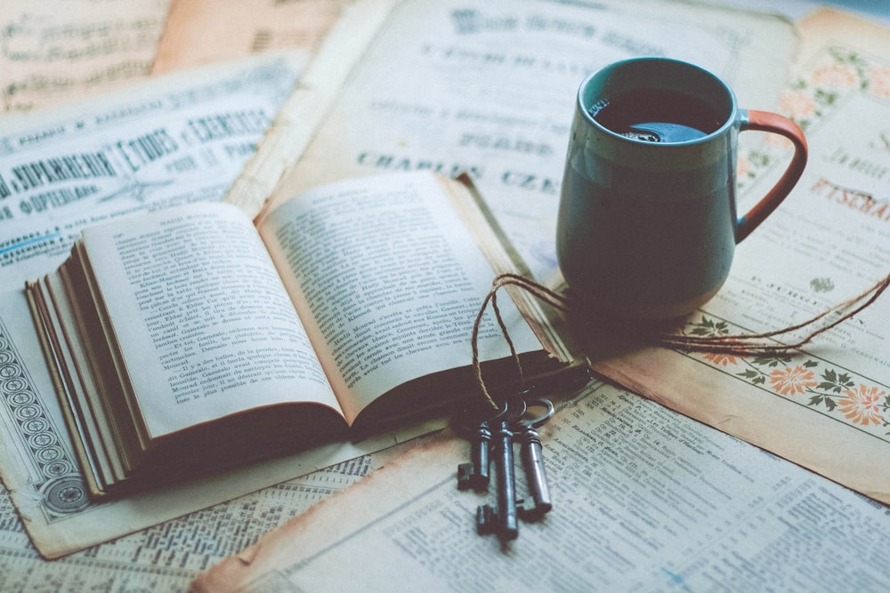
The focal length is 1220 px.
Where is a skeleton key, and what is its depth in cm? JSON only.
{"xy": [505, 480], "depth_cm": 53.8}
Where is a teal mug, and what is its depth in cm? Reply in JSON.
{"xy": [658, 189], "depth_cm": 53.3}
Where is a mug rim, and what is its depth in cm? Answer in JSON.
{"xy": [672, 63], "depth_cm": 56.3}
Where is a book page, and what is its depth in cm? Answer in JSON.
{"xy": [385, 282], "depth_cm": 59.0}
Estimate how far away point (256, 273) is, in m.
0.59
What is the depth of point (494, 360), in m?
0.56
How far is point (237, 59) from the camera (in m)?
0.78
